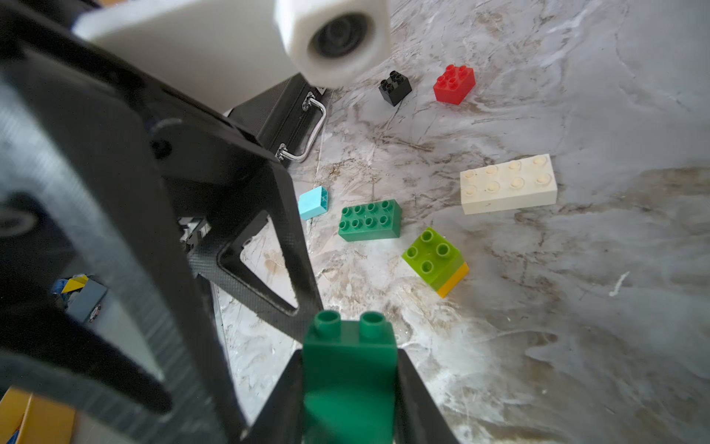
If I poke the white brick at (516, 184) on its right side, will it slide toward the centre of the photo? yes
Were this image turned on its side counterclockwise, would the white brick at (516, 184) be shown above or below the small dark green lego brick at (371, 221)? above
